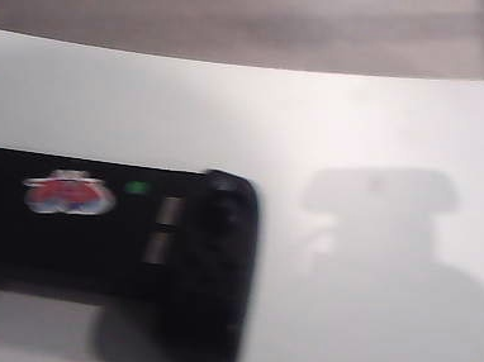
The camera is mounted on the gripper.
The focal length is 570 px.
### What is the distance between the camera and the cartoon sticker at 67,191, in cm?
33.3 centimeters

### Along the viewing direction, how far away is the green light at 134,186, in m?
0.335 meters

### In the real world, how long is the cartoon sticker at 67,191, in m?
0.047 meters

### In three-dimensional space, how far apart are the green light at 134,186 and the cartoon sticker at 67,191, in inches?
1.5 inches

